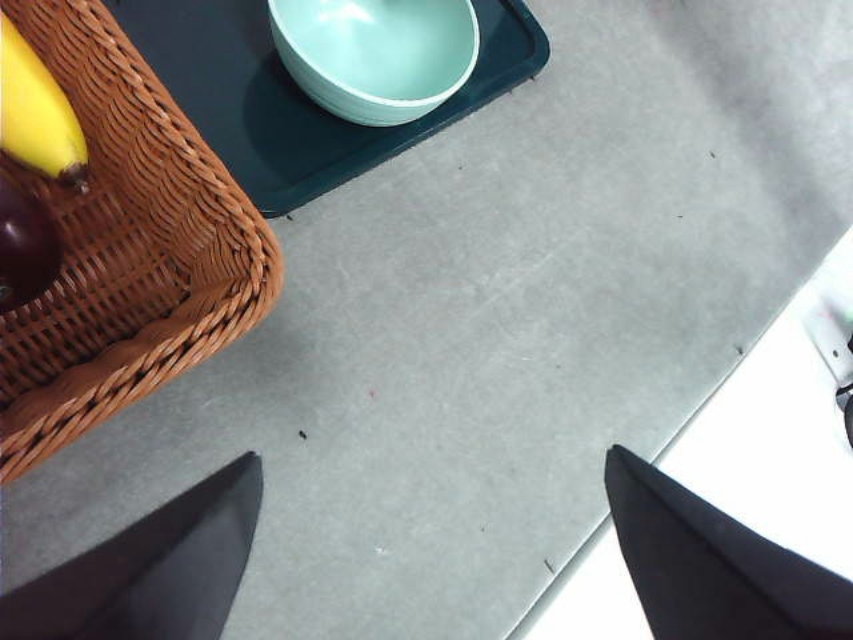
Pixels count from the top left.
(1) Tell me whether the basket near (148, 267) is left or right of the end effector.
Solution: left
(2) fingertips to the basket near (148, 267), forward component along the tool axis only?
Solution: approximately 185 mm
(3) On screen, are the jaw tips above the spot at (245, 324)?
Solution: no
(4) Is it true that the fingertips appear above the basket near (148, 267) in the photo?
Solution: no
